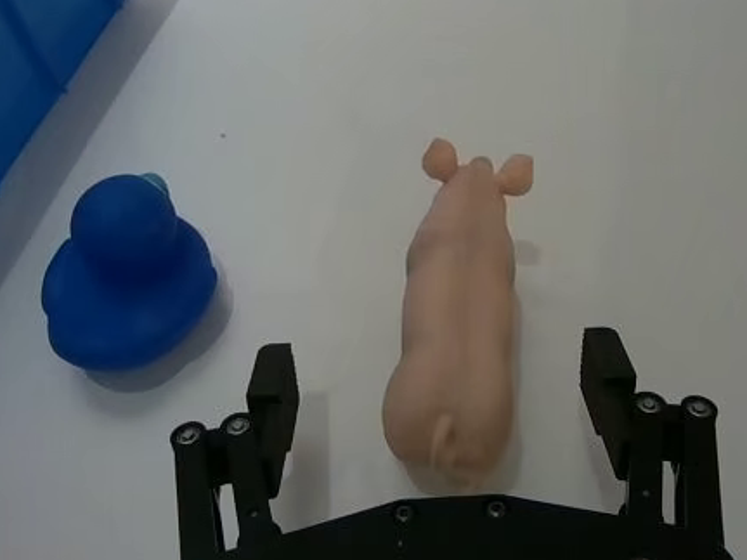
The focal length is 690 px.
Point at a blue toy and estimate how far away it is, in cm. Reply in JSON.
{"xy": [130, 283], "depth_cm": 18.3}
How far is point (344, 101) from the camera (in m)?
0.26
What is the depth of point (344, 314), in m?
0.21
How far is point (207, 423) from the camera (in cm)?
19.1
